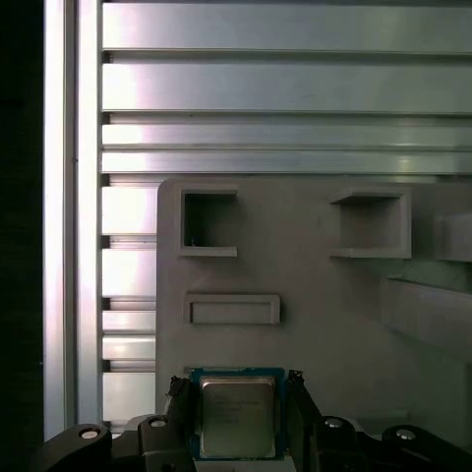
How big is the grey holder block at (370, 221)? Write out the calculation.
Physical size ≈ 3.8 cm
Edge pixels: (370, 186), (370, 257)
Apparent size = 257 - 186 = 71 px
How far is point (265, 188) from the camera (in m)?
0.247
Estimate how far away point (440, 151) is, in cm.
25.5
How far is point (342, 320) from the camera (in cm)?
24.6
